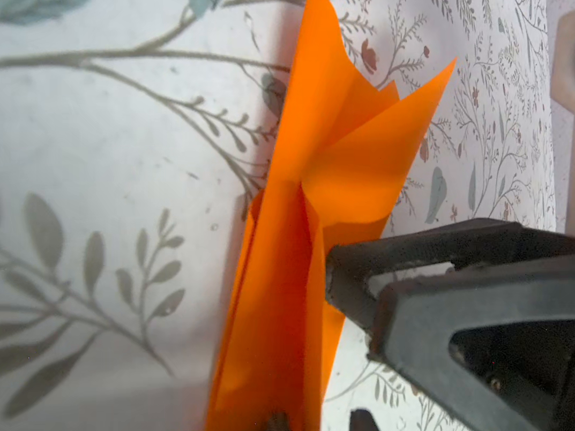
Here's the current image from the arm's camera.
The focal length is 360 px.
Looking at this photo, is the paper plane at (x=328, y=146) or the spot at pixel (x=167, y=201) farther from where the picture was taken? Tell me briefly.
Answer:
Probably the paper plane at (x=328, y=146).
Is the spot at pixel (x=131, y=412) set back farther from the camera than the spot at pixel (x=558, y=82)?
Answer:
No
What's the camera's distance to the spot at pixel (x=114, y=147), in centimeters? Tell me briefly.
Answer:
Depth: 7.3 centimeters.
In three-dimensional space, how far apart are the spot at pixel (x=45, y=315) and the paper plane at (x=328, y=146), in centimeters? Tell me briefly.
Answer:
Approximately 8.0 centimeters.
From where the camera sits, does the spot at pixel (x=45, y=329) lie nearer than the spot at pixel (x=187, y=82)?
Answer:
Yes
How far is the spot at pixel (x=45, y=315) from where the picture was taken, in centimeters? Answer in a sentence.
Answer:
I'd estimate 6.4 centimeters.
